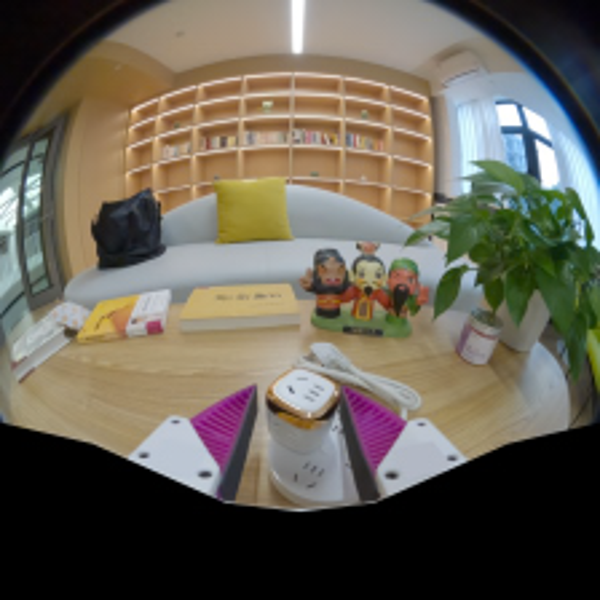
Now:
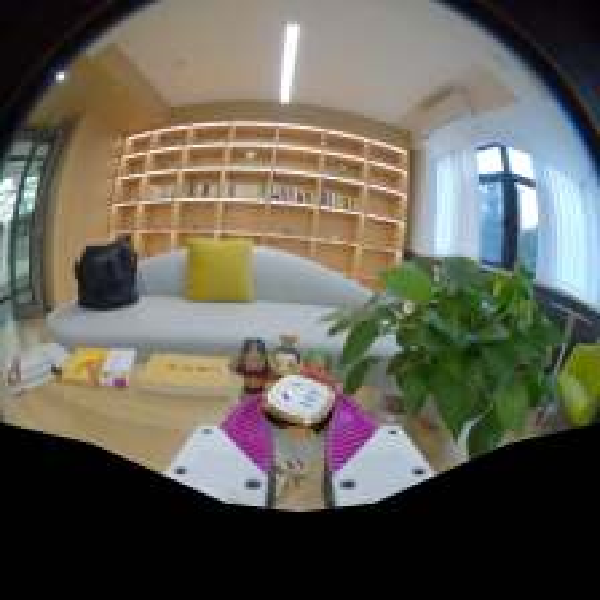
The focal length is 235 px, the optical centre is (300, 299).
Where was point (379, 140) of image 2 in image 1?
[398, 87]
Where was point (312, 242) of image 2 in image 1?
[340, 183]
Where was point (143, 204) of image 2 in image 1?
[158, 166]
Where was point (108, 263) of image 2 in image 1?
[129, 215]
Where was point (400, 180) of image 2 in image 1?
[423, 124]
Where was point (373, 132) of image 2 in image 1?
[391, 79]
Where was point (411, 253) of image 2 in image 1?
[440, 194]
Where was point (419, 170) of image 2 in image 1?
[441, 115]
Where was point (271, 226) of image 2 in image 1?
[297, 170]
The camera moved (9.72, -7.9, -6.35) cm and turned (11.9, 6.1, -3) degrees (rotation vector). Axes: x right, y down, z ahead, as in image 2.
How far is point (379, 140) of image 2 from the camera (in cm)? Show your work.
Same point in image 1: (398, 87)
Lens distortion: too large to triangulate
Depth by eye: about 231.1 cm
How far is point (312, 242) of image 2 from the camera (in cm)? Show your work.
Same point in image 1: (340, 183)
Lens distortion: too large to triangulate
Depth by eye: about 268.3 cm
